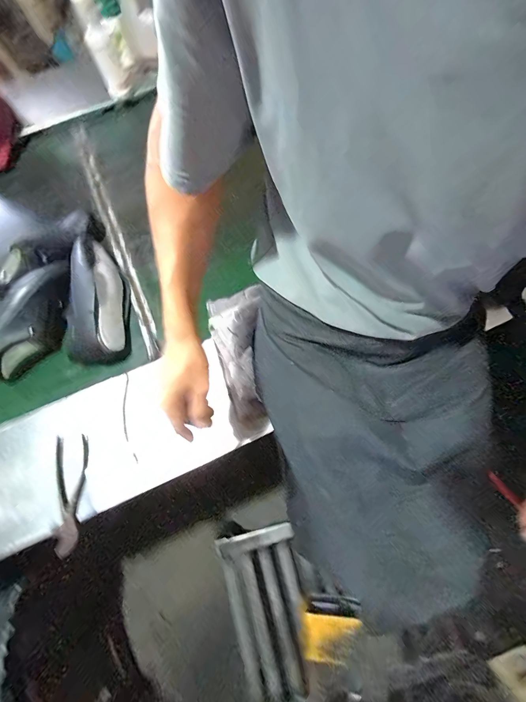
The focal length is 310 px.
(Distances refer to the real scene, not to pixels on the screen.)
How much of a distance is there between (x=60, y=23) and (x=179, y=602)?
195.7 cm

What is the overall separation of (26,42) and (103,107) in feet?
1.558

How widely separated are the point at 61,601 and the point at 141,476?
57.0 centimetres

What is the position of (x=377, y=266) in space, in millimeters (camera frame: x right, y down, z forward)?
(115, -84, 313)

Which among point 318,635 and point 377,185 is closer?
point 377,185

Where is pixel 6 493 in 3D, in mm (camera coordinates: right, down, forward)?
(-489, 271, 598)

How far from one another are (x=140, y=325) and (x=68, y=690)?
953 mm

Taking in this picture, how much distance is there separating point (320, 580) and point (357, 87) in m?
1.082

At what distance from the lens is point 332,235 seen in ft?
0.968

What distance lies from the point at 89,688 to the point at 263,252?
118.7 cm

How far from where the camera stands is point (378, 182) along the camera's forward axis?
22.9cm

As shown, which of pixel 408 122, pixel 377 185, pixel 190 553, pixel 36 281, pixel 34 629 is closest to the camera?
pixel 408 122

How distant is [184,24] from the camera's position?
0.184 metres

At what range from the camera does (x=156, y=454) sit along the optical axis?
0.578 meters

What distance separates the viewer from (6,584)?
0.755 meters

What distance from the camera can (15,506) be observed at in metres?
0.585

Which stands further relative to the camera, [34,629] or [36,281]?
[34,629]

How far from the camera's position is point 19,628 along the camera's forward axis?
731 millimetres

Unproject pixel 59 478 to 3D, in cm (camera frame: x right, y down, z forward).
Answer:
(-37.4, 23.4, 57.6)

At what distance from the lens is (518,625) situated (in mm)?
636

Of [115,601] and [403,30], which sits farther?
[115,601]

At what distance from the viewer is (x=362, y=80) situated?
0.572 ft

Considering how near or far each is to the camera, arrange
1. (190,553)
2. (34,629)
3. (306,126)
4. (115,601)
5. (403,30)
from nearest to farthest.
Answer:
1. (403,30)
2. (306,126)
3. (34,629)
4. (115,601)
5. (190,553)
